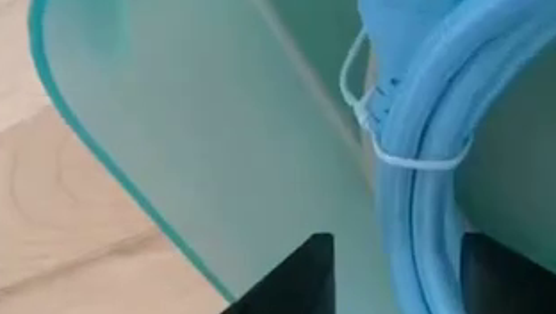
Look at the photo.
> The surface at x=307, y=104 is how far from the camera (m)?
0.146 m
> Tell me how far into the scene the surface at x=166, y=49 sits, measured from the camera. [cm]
14.9 cm
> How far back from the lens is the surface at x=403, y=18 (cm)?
9.3 cm
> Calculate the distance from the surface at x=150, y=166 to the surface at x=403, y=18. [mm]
102 mm
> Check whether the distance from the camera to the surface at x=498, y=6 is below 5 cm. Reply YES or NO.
NO
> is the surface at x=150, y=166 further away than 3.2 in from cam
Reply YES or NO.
YES
